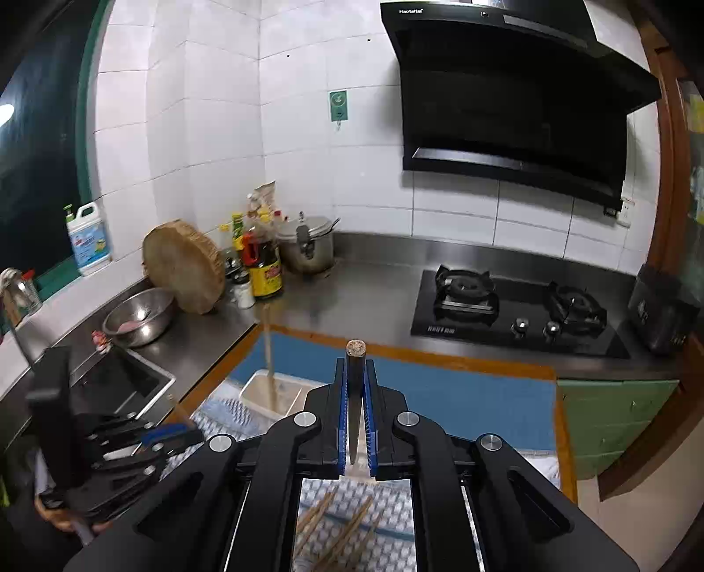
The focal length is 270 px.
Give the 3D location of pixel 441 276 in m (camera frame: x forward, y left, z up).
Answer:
(0.860, -0.298, 0.077)

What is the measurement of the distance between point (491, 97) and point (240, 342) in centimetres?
108.3

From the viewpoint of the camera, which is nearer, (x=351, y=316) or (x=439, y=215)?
(x=351, y=316)

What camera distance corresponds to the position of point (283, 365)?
1.854ft

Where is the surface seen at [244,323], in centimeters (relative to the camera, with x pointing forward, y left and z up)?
(76.1, 31.6, -7.0)

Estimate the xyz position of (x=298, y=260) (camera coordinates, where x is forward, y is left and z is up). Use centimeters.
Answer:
(98.2, 19.1, 14.3)

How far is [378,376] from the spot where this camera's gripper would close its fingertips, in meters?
0.414

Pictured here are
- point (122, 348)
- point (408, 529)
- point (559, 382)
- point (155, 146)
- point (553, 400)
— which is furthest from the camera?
point (155, 146)

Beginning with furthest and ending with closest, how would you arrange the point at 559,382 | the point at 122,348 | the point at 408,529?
the point at 122,348 → the point at 559,382 → the point at 408,529

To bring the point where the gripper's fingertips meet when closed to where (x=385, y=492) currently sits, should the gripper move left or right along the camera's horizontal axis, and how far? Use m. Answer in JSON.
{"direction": "right", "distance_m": 0.050}

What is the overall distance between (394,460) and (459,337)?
0.668 m

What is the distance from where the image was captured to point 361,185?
100.2 cm

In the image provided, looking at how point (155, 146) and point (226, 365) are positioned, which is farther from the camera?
point (155, 146)

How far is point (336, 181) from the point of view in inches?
40.40

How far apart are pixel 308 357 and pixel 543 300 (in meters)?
0.827

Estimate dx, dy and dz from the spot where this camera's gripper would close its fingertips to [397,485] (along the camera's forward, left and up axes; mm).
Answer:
(199, -69, -239)

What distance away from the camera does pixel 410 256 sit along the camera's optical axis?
1.057 metres

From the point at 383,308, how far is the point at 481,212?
1.766ft

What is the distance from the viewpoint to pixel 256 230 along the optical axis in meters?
0.803

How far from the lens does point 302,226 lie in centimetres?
92.7

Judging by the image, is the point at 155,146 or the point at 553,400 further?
the point at 155,146

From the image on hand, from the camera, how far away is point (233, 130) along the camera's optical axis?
83.7 cm

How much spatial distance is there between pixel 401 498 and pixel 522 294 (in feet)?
2.702

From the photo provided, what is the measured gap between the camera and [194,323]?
0.761 meters

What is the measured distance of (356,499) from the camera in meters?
0.314

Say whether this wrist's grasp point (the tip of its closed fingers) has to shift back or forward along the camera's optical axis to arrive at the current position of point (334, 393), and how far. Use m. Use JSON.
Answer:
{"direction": "back", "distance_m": 0.036}

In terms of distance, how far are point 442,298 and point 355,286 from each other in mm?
301
